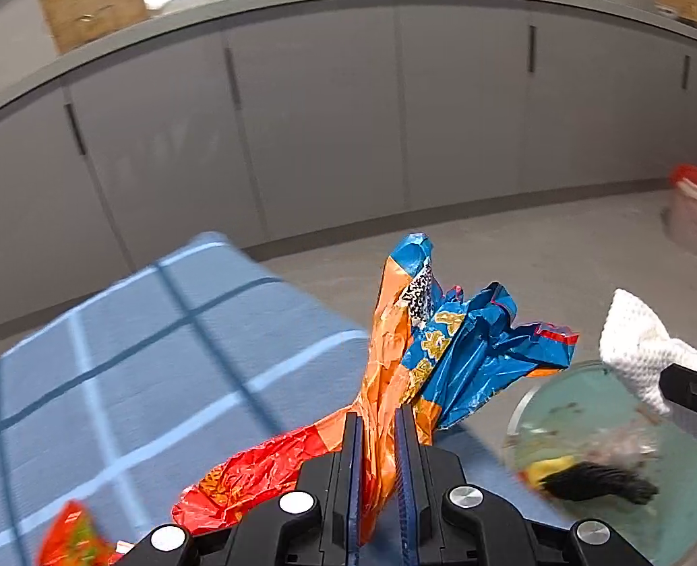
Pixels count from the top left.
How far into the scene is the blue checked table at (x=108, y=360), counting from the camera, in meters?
Depth: 0.302 m.
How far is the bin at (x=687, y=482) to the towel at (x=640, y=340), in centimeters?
Somewhere around 28.0 cm.
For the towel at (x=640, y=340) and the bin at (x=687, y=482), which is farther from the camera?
The bin is the farther one.
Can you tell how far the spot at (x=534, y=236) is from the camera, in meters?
I'd estimate 1.225 m.
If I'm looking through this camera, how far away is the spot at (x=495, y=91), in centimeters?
Its depth is about 106.1 cm.
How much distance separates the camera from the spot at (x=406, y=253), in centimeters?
Roughly 16.1 cm from the viewpoint.
